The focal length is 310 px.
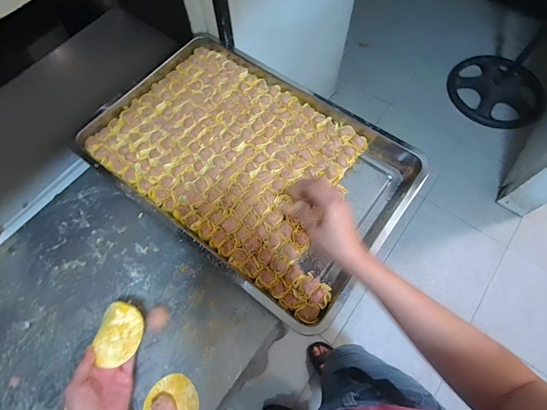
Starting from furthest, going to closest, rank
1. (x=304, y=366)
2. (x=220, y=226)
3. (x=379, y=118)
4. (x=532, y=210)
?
(x=379, y=118) → (x=532, y=210) → (x=304, y=366) → (x=220, y=226)

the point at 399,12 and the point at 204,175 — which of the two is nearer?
the point at 204,175

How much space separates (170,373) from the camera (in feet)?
1.590

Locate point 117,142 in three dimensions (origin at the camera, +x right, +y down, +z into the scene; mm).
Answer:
(-305, -122, 615)

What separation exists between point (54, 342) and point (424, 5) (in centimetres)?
198.3

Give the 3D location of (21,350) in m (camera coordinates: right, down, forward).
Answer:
(-0.400, 0.231, 0.501)

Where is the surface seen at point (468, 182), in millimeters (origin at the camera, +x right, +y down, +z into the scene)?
(886, -101, 1424)

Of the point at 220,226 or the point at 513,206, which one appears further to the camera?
the point at 513,206

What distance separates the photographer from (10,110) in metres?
0.890

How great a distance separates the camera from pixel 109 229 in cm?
57.9

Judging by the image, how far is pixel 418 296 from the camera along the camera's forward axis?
36.7cm

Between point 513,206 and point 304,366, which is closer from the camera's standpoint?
point 304,366

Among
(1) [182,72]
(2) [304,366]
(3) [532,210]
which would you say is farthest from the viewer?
(3) [532,210]

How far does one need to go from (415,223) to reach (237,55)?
3.562 ft

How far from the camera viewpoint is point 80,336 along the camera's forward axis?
0.510 m

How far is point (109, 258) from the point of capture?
56.0cm

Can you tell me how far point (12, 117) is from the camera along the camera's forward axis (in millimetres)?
890

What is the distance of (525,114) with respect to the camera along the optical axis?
1540mm

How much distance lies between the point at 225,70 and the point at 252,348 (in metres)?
0.557

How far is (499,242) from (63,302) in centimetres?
155.7

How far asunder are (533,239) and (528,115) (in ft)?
1.984

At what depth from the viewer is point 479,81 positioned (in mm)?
1695

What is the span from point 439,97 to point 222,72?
5.001 feet
